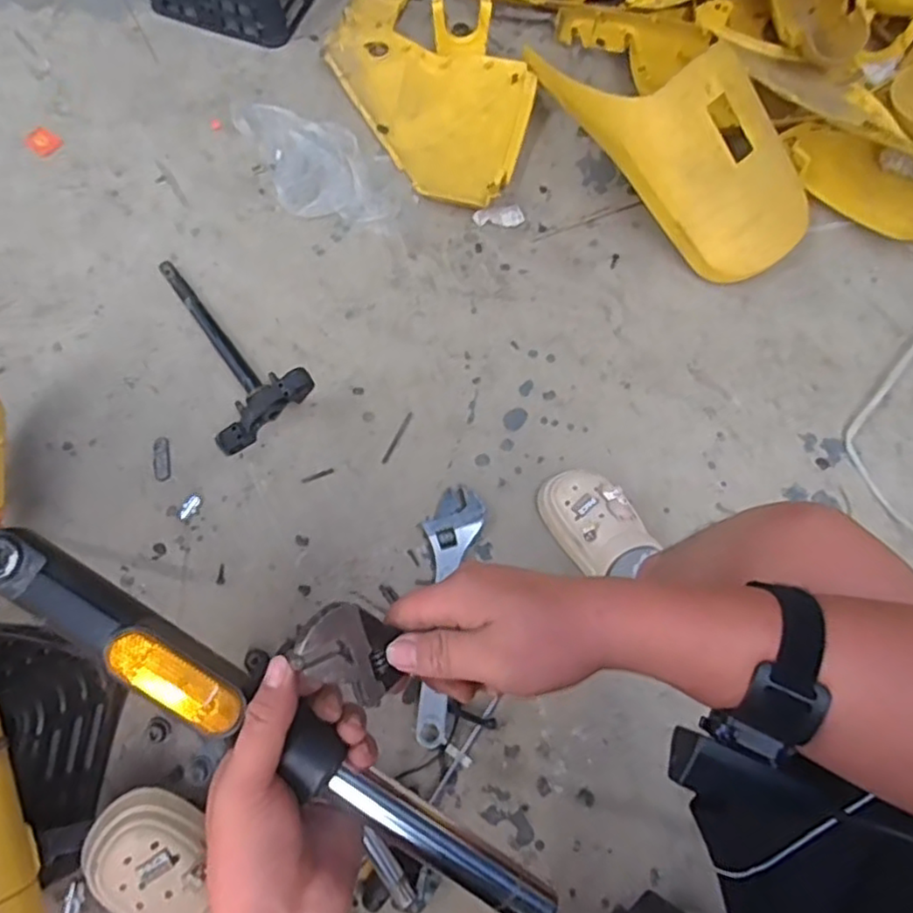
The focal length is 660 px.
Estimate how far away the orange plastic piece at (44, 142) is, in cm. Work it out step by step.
Edge pixels: (29, 133), (57, 151)
Physical size ≈ 6.3 cm
Size in pixels = √((57 - 29)² + (151 - 133)²) = 33 px
Depth = focal length × physical size / size in pixels = 660 × 6.3 / 33 = 126.0 cm
